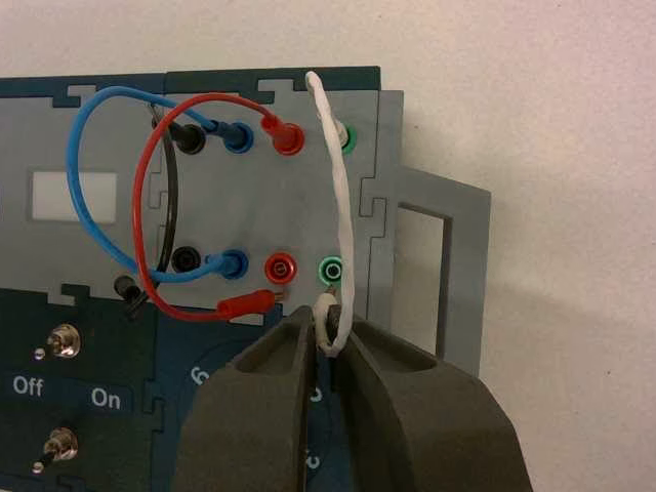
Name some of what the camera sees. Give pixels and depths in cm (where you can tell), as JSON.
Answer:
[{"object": "toggle switches", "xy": [63, 341], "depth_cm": 20.4}, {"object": "empty red socket", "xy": [280, 267], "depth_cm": 19.3}, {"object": "white wire", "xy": [339, 196]}]

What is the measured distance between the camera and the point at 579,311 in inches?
10.15

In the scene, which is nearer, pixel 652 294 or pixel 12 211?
pixel 12 211

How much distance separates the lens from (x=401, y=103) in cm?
18.5

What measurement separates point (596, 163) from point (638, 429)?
151 millimetres

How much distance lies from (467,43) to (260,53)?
0.128m

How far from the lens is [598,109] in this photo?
0.831ft

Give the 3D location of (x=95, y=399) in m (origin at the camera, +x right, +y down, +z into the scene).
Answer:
(-0.117, 0.077, 0.210)

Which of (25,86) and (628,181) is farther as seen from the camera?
(628,181)

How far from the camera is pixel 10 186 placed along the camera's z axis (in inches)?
8.43

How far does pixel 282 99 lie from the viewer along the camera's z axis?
7.57 inches

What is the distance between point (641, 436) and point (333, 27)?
299 mm

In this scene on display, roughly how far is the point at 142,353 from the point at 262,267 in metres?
0.075

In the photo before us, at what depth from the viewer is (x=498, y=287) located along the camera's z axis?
0.865 ft

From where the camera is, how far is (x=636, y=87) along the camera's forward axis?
0.250m

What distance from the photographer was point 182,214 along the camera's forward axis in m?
0.200

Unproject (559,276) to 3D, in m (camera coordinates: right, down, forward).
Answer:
(0.132, 0.017, 0.259)

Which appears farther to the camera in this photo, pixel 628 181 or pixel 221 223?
pixel 628 181
